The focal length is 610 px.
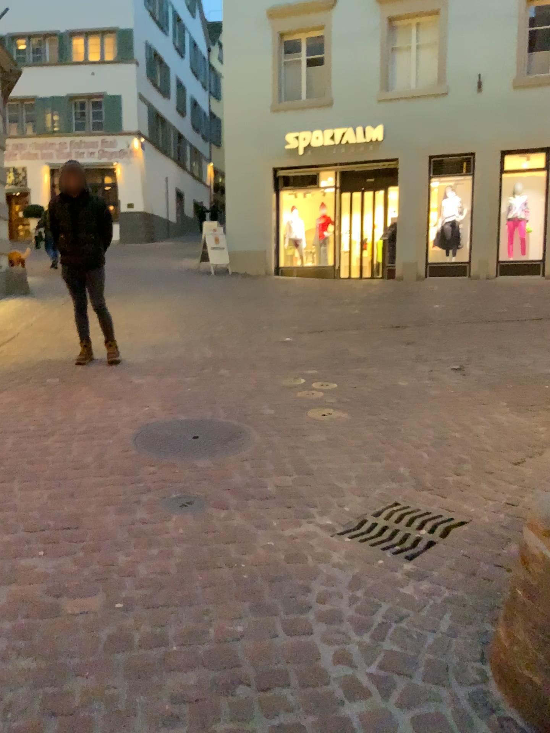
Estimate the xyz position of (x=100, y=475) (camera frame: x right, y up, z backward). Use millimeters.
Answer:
(-850, -572, -2984)

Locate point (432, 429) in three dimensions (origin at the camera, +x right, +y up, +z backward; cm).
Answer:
(96, -43, -370)

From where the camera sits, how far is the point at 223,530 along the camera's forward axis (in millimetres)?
2471

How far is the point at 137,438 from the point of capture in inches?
138

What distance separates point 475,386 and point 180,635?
3.49m

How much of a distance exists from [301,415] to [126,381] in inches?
60.4

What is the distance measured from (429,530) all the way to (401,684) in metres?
0.96

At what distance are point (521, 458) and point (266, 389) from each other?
1914 mm

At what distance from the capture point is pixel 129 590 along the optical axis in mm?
2012

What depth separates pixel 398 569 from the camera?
7.12 feet

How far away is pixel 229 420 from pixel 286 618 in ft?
6.67

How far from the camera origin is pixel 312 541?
94.9 inches

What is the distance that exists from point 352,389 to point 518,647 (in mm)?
3089

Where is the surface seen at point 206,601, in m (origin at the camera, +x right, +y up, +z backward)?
(-0.22, -0.78, -1.96)

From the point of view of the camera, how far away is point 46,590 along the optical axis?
79.1 inches

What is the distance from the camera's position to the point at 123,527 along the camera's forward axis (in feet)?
8.12

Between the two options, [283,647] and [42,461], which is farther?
[42,461]

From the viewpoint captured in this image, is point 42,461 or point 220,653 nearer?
point 220,653

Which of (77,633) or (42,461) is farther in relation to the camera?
(42,461)

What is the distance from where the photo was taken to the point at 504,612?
1.57m

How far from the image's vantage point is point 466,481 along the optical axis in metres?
2.97
